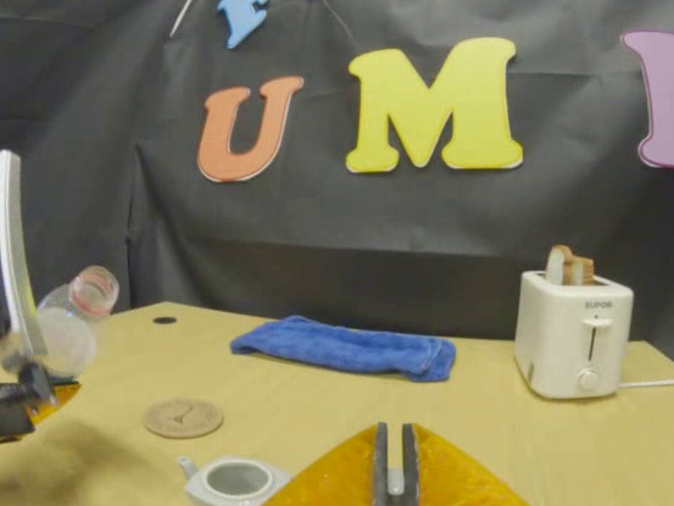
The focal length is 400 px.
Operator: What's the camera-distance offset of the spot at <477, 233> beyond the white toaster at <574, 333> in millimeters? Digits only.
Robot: 269
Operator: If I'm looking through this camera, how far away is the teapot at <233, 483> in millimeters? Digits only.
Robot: 225
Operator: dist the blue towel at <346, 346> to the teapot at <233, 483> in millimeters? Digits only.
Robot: 422
